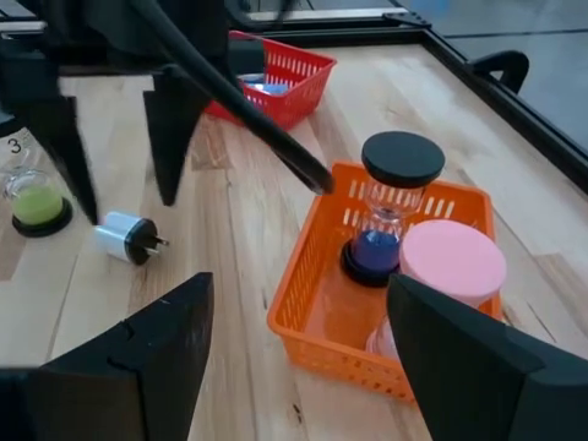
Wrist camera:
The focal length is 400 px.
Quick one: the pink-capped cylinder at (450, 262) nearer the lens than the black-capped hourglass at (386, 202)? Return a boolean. True
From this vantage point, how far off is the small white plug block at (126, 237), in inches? Maybe 10.7 inches.
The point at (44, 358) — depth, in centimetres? Approximately 23.3 centimetres.
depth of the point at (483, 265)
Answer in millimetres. I'd say 177 millimetres.
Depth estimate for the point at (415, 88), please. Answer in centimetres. About 52.7 centimetres from the camera.
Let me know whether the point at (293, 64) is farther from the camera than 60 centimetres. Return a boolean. False
